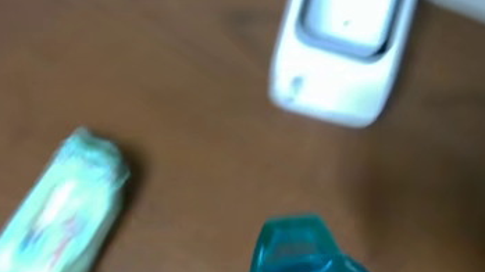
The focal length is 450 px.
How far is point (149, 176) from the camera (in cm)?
36.1
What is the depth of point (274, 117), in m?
0.381
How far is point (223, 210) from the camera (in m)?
0.357
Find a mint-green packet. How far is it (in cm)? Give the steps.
Position in the image: (34, 268)
Opposite edges: (24, 200), (96, 250)
Size in pixels = √((96 - 24)² + (250 - 200)²) = 88 px
Real size ≈ 6.4 cm
Distance = focal length × real size / size in pixels = 450 × 6.4 / 88 = 32.7 cm
